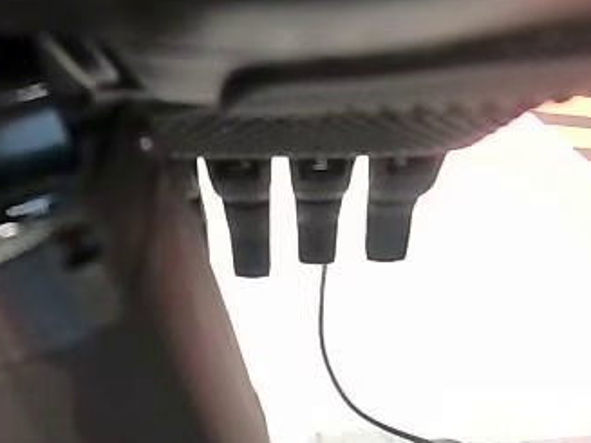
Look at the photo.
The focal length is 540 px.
Input: What's the z-distance of the surface at column 2, row 375 from the camera in millimetres?
Output: 60
Input: What's the z-distance of the surface at column 111, row 230 from the camera in millimetres?
Output: 63
Input: What's the z-distance of the surface at column 552, row 297 from the camera in millimetres?
Output: 618
Input: What's the z-distance of the surface at column 487, row 154 from the camera in millimetres?
Output: 704
